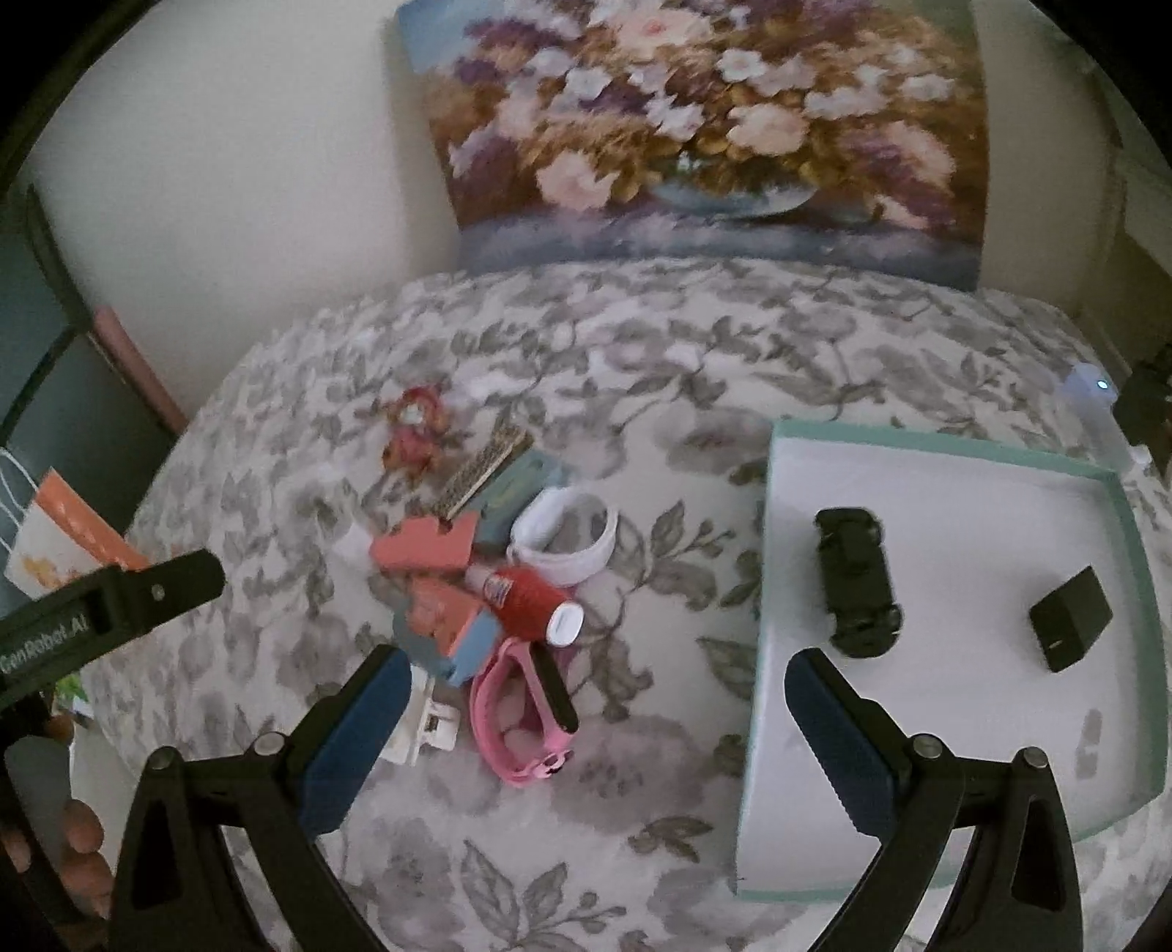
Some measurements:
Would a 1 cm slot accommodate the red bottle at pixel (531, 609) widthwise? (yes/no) no
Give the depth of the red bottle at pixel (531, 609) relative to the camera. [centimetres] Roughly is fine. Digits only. 20
